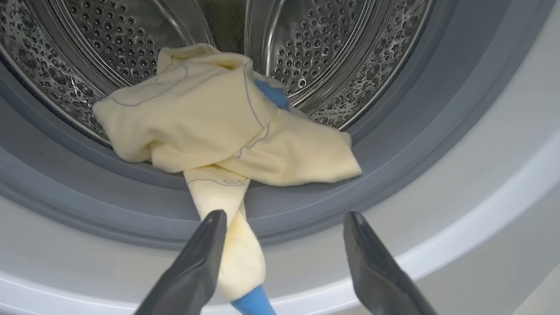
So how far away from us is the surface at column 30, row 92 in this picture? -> 8.4 inches
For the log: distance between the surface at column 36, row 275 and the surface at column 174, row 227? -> 4.1 inches
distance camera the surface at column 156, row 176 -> 9.3 inches
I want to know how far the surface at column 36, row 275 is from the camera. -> 8.0 inches
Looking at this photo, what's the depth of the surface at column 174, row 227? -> 7.9 inches
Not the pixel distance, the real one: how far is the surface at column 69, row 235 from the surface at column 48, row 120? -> 3.2 inches
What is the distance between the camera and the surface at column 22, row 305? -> 7.8 inches
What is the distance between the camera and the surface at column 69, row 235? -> 7.5 inches
